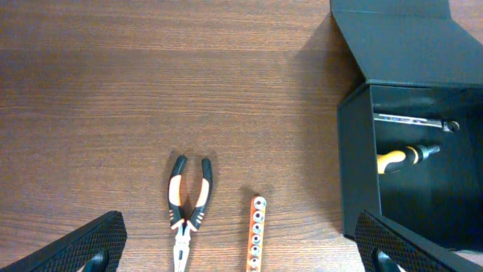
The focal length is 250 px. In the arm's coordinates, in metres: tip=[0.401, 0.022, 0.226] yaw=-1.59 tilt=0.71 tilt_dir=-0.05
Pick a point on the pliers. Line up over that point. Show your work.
Pliers: at (186, 225)
Where the gripper would land: (236, 206)
Error right in the picture: about -0.061 m
Error up in the picture: about -0.023 m
Picture right, in the arm's axes = (cos(yaw), sin(yaw)) = (cos(-1.59), sin(-1.59)) = (-0.019, -1.000)
Picture up, in the arm's axes = (-sin(yaw), cos(yaw)) = (1.000, -0.019)
Move = error right * picture right + error up * picture up = -0.061 * (-0.019, -1.000) + (-0.023) * (1.000, -0.019) = (-0.022, 0.061) m
New position = tip + move = (0.401, 0.022) + (-0.022, 0.061) = (0.379, 0.083) m
Length of the move = sqrt((-0.022)^2 + 0.061^2) = 0.065 m
Lined up already (within 0.02 m)? 0.065 >= 0.02, so no
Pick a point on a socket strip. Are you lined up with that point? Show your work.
Socket strip: at (259, 202)
Where the gripper would land: (236, 206)
Error right in the picture: about 0.029 m
Error up in the picture: about 0.005 m
Picture right, in the arm's axes = (cos(yaw), sin(yaw)) = (cos(-1.59), sin(-1.59)) = (-0.019, -1.000)
Picture up, in the arm's axes = (-sin(yaw), cos(yaw)) = (1.000, -0.019)
Move = error right * picture right + error up * picture up = 0.029 * (-0.019, -1.000) + 0.005 * (1.000, -0.019) = (0.004, -0.029) m
New position = tip + move = (0.401, 0.022) + (0.004, -0.029) = (0.405, -0.007) m
Length of the move = sqrt(0.004^2 + (-0.029)^2) = 0.029 m
Lined up (within 0.02 m)? 0.029 >= 0.02, so no
